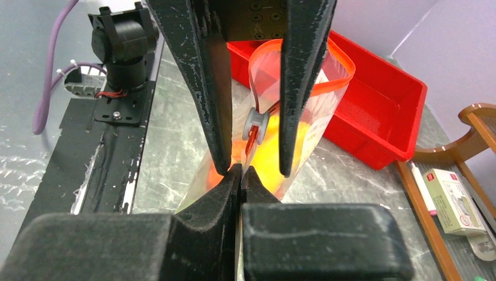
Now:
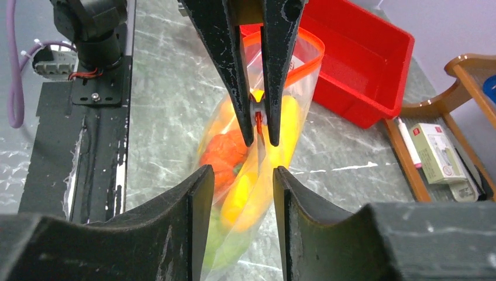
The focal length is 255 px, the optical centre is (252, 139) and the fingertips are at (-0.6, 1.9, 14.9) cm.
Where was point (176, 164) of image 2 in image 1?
[185, 188]
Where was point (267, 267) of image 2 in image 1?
out of view
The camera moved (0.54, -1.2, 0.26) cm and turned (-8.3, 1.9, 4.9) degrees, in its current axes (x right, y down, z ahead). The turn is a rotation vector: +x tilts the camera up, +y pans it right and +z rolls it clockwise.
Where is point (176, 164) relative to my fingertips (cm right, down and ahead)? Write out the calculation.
Match in image 1: (185, 188)
Lens distortion: small
With the camera's turn undone = (185, 188) rotated by (8.3, -1.9, -4.9) degrees = (180, 157)
Shift in y = 157 − 164 = -7 px, too small to triangulate
Estimated depth ≈ 38.5 cm
Right of the camera ≈ -11.6 cm
Down from the camera ≈ 3.9 cm
From the fingertips = (right, down, depth) − fingertips = (-11.6, 3.9, 38.5) − (-0.6, 1.9, 14.9) = (-11.0, 2.0, 23.6) cm
Between the fingers? no
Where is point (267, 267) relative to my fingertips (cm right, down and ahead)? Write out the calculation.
Match in image 1: out of view, so can't triangulate
Estimated depth ≈ 34.2 cm
Right of the camera ≈ 2.0 cm
Down from the camera ≈ 17.4 cm
From the fingertips = (right, down, depth) − fingertips = (2.0, 17.4, 34.2) − (-0.6, 1.9, 14.9) = (2.6, 15.5, 19.3) cm
Between the fingers? no
